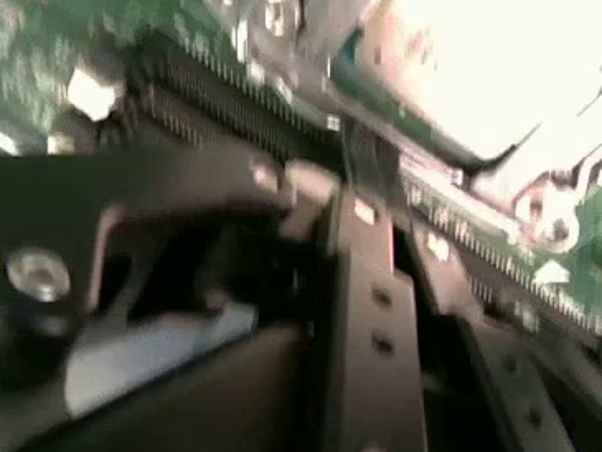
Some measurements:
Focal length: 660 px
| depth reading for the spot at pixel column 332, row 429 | 2.7 inches |
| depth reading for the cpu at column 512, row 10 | 4.9 inches |
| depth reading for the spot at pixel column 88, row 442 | 2.5 inches |
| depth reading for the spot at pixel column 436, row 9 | 5.0 inches |
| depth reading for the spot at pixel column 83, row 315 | 2.9 inches |
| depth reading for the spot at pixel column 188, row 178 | 4.2 inches |
